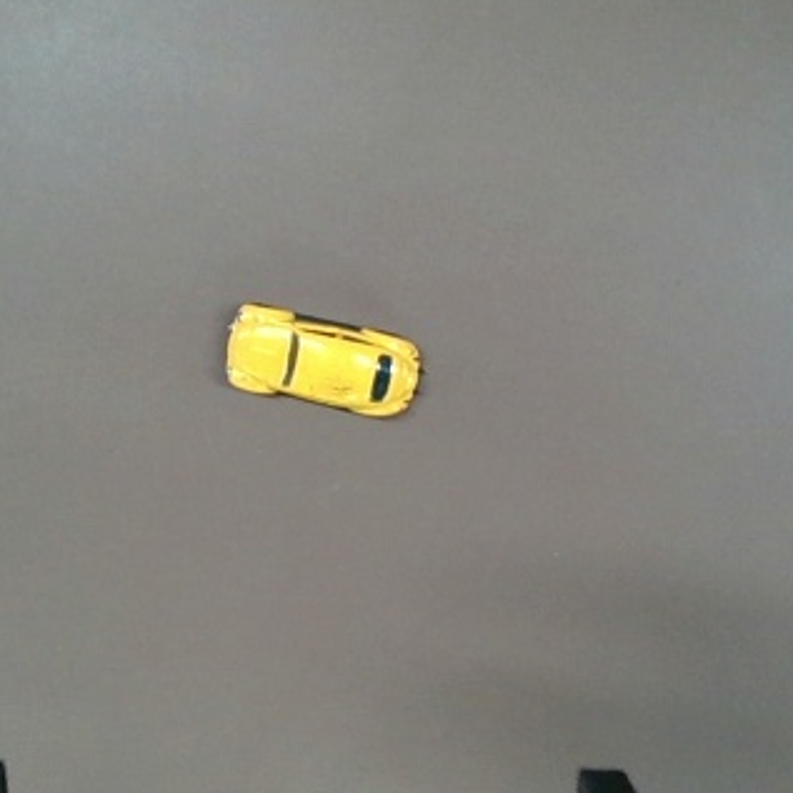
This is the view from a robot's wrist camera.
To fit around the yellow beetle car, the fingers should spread 4.3 cm.
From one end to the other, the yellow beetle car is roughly 10.6 cm.
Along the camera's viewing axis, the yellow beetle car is 52.3 cm out.
